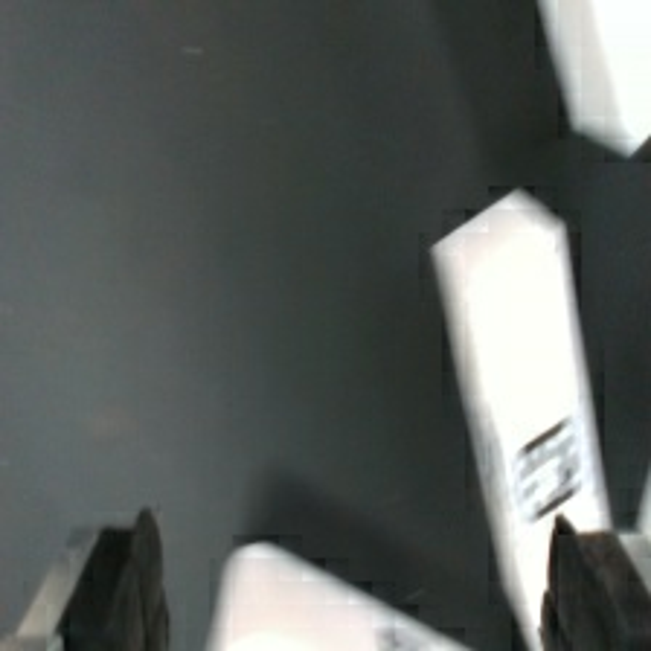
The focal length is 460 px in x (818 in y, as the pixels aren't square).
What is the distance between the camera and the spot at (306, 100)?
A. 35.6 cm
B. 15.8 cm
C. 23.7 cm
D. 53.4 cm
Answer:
B.
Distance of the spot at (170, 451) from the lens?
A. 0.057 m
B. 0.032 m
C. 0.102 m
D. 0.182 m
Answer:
D.
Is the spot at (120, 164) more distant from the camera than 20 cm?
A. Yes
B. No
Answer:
B.
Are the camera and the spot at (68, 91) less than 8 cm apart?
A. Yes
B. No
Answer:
B.
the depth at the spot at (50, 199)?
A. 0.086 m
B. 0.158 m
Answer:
B.
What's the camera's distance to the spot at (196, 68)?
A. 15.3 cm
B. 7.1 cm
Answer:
A.
